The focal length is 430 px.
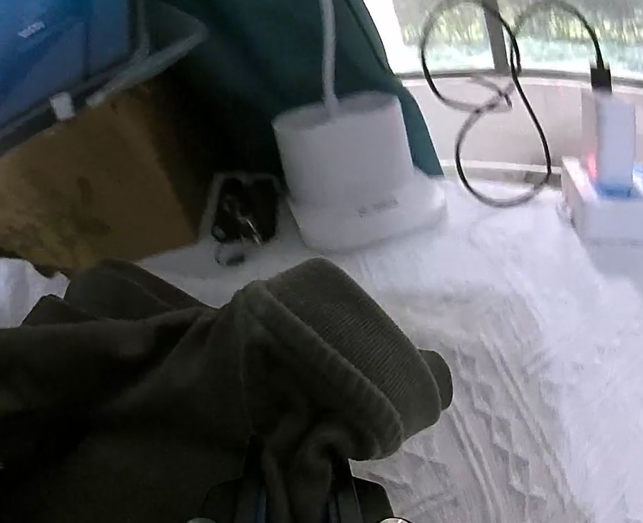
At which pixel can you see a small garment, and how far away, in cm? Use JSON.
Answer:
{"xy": [189, 367], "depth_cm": 12.5}

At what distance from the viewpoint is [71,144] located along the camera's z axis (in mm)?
248

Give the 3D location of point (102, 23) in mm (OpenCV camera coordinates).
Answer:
(-139, -166, 227)

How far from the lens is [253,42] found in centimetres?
28.5

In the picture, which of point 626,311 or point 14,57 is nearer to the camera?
point 626,311

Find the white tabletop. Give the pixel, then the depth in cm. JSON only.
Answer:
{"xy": [612, 381], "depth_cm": 13.6}

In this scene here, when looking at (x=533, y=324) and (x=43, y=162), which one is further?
(x=43, y=162)

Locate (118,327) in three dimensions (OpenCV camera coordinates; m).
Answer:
(-0.069, 0.021, 0.134)

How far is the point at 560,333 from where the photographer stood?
6.41 inches

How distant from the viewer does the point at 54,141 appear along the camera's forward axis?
244 mm

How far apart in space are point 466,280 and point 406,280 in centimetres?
3.1

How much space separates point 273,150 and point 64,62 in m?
0.189

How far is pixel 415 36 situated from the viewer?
157.9 cm

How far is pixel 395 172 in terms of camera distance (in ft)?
0.891

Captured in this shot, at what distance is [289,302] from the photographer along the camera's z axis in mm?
105

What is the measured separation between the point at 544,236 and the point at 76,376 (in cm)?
23.9

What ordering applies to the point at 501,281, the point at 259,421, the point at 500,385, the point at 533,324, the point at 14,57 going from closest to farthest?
the point at 259,421
the point at 500,385
the point at 533,324
the point at 501,281
the point at 14,57

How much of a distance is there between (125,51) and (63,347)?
0.191 metres

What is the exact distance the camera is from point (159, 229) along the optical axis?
296mm
